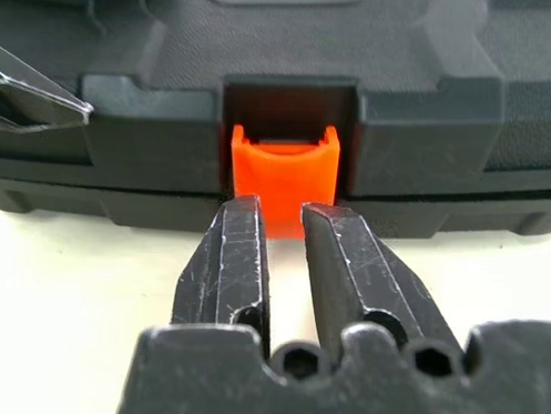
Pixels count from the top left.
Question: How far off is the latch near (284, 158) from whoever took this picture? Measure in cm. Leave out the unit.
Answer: 11.4

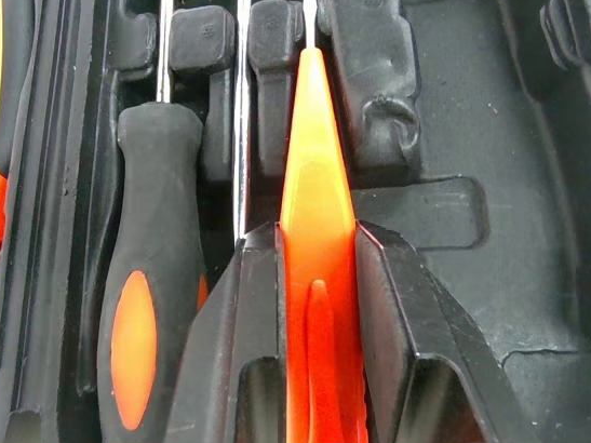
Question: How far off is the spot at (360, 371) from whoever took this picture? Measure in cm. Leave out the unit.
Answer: 8.4

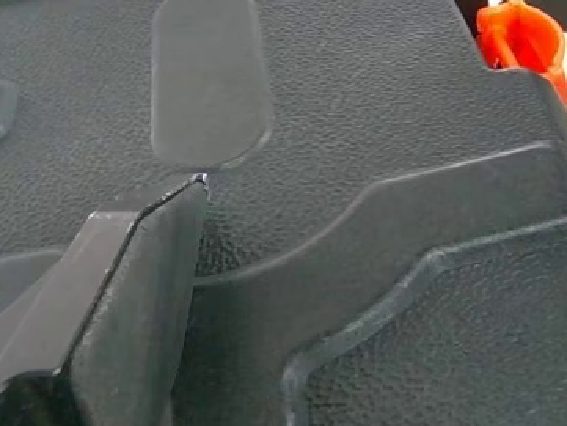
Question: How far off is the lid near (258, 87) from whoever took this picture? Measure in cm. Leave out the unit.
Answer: 12.4

